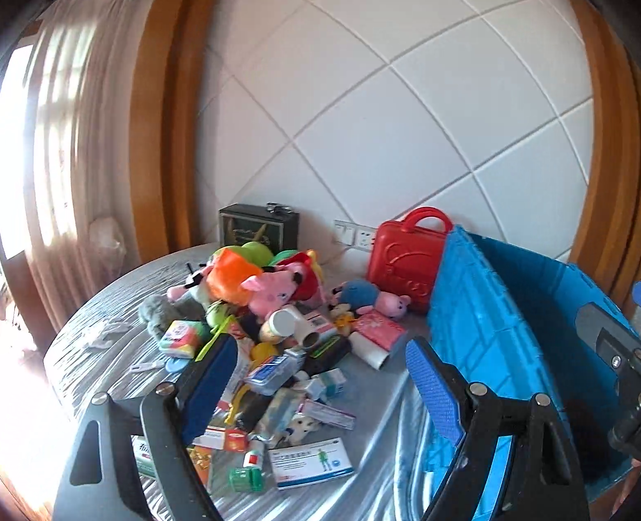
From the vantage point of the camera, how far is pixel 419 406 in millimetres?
404

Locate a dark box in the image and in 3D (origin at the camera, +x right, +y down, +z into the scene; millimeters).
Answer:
(259, 228), at (-204, -109, 823)

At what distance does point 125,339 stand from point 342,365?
0.529 metres

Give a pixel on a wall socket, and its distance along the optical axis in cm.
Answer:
[355,234], 83.5 cm

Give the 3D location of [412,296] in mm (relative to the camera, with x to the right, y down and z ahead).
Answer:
(256, 98, 663)

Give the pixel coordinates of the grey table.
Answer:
(94, 320)

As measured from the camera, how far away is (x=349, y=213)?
32.39 inches

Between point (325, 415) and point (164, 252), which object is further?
point (164, 252)

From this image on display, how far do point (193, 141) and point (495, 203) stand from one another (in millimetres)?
1119

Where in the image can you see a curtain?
[53,156]

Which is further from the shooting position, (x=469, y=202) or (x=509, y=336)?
(x=469, y=202)

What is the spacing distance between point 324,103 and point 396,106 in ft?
0.752

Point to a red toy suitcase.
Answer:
(407, 259)

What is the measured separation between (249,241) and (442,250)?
620 millimetres

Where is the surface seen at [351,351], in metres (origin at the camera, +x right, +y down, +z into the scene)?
(0.069, 0.204, 0.539)

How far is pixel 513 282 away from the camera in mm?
495

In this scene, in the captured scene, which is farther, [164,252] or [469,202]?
[164,252]

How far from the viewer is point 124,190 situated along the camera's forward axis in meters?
1.203

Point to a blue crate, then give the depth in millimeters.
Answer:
(505, 320), 211 millimeters

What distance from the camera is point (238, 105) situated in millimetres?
794

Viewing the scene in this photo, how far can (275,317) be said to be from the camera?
1.474 ft

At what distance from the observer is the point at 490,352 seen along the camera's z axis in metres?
0.209

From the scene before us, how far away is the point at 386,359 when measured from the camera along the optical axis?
1.636ft
